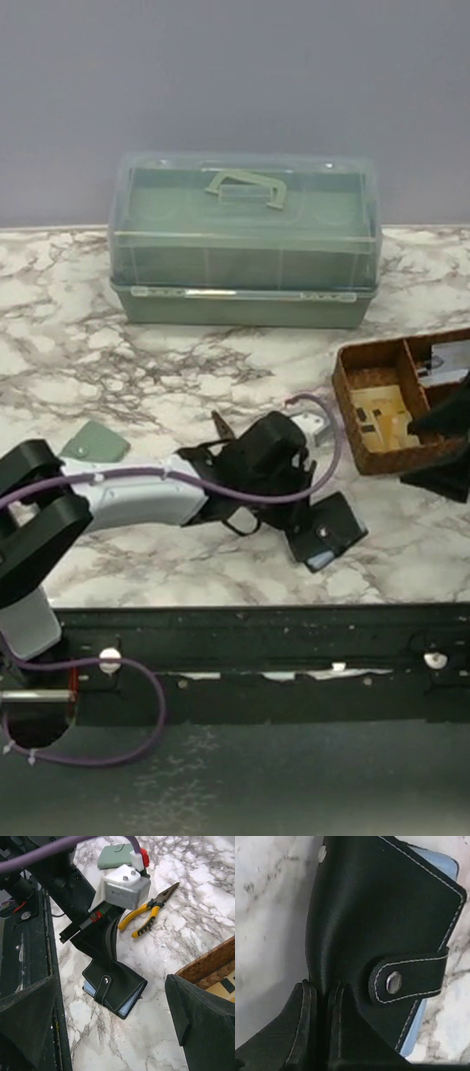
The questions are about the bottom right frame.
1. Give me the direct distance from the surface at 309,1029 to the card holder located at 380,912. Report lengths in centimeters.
About 6.6 centimeters apart.
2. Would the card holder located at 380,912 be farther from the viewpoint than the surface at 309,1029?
Yes.
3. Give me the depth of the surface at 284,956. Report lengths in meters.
Close to 0.159 meters.
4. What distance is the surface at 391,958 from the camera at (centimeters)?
The surface at 391,958 sits about 15.5 centimeters away.
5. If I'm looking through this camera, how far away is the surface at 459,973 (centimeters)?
Maybe 20.4 centimeters.
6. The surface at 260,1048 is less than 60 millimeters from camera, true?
No.
